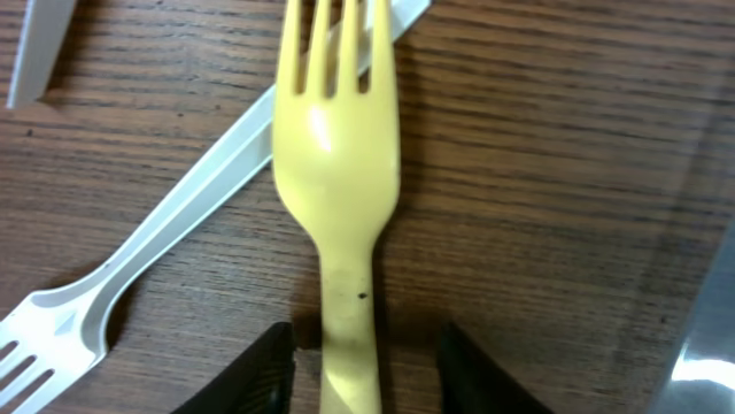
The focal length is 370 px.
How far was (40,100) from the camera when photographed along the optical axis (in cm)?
8.7

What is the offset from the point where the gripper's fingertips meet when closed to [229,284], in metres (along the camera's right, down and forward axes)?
(-0.036, -0.013, 0.003)

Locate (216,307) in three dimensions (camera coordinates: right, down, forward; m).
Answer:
(-0.041, 0.027, 0.101)

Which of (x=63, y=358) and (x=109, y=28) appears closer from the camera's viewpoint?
(x=109, y=28)

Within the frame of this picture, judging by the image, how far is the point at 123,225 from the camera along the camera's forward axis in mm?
96

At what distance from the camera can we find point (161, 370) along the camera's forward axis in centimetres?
11.0

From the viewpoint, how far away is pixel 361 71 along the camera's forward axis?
7.3 cm

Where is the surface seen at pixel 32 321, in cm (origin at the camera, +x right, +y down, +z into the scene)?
(-9.0, 3.1, 9.9)

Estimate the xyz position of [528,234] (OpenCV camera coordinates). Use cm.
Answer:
(3.8, 0.6, 8.7)

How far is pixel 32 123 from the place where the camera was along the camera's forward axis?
0.089m

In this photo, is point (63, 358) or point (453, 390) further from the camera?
point (63, 358)

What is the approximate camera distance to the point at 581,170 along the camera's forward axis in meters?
0.082

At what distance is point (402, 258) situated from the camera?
0.301 ft

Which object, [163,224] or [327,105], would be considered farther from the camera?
[163,224]

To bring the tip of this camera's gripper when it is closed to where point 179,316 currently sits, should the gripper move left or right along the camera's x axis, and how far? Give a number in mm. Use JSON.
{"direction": "left", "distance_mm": 52}

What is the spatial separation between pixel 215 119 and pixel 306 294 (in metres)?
0.049

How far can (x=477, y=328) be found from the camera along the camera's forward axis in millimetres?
96

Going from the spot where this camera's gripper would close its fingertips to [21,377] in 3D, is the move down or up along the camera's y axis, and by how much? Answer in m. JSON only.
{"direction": "down", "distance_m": 0.018}

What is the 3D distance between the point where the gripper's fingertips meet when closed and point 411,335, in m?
0.013

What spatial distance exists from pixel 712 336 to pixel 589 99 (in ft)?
0.225

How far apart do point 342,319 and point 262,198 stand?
0.034 metres

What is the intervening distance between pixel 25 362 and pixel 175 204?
73 millimetres

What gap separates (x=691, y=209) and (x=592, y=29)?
0.046 m

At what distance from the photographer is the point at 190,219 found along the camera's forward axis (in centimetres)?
9.2

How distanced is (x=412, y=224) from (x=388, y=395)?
0.171ft
